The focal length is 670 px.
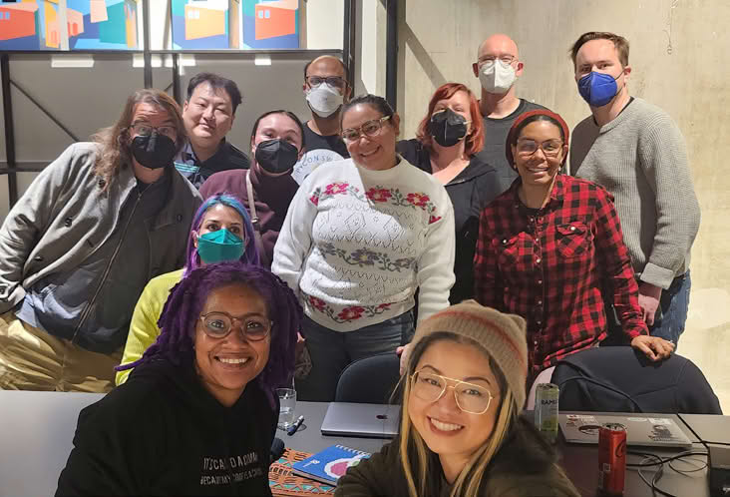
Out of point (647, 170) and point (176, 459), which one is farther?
point (647, 170)

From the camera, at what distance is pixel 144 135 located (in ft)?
9.43

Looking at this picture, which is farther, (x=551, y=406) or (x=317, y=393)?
(x=317, y=393)

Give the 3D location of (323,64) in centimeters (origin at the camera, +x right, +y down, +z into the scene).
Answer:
(-17, -77, 280)

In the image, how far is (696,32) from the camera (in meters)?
2.61

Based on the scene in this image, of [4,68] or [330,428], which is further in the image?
[4,68]

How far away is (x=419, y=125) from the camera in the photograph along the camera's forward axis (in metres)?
2.68

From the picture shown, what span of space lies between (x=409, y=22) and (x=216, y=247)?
119 cm

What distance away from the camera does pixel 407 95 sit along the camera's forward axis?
268 centimetres

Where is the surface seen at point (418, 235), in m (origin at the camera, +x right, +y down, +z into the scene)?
(0.21, -0.05, 2.61)

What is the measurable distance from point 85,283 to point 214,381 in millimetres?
1651

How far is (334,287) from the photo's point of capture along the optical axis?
269 cm

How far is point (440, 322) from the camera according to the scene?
4.93 feet

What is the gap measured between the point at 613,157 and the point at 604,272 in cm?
46

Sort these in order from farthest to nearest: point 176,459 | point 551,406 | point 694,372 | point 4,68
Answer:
point 4,68 → point 694,372 → point 551,406 → point 176,459

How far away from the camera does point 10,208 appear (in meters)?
2.95

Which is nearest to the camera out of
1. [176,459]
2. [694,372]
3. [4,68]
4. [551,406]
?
[176,459]

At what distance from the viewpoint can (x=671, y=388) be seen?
254 cm

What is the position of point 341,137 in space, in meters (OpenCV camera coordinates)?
(-0.09, -0.45, 2.70)

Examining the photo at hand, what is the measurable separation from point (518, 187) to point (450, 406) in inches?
54.2

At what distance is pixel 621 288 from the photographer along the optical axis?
2.65 m

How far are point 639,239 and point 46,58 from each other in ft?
8.71

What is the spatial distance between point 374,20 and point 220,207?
0.99 m
